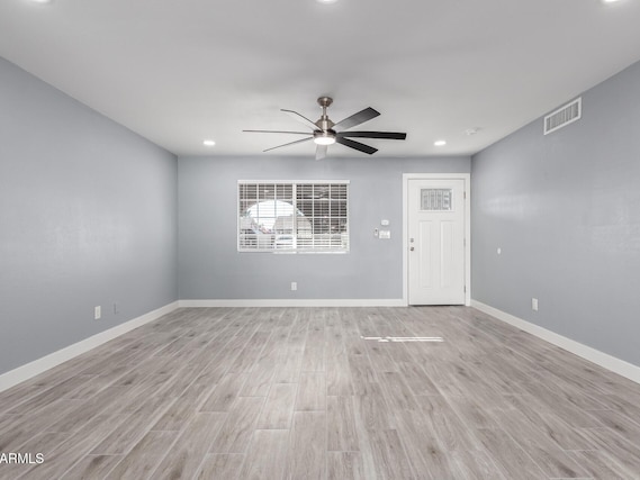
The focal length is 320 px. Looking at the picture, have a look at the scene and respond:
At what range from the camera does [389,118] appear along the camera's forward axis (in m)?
3.67

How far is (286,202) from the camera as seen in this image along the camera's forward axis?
5.44 meters

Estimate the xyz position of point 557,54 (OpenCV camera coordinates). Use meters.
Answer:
(1.83, -1.43, 2.41)

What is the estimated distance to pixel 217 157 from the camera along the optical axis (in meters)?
5.38

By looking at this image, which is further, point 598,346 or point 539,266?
point 539,266

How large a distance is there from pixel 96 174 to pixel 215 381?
2632mm

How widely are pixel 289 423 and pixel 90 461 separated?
1036 millimetres

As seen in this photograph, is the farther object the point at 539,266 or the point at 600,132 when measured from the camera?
the point at 539,266

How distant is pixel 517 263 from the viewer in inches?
161

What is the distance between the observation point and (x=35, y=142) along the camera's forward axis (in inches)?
109

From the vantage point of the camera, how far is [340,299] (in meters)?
5.36

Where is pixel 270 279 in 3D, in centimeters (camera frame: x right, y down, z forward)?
(-83, 67, 537)

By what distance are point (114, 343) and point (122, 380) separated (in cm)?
116

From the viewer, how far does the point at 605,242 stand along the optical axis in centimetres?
281

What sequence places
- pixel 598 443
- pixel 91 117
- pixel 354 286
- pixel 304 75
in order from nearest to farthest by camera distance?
pixel 598 443, pixel 304 75, pixel 91 117, pixel 354 286

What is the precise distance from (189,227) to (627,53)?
558cm

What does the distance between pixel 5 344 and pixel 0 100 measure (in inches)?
73.7

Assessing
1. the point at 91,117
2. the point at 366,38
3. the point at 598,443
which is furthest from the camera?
the point at 91,117

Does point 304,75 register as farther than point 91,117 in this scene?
No

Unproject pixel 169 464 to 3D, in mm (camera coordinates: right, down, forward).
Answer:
(-754, 1128, 1597)

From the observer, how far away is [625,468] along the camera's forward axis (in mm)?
1532

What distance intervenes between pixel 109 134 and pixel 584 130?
16.7 feet

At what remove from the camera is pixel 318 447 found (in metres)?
1.72
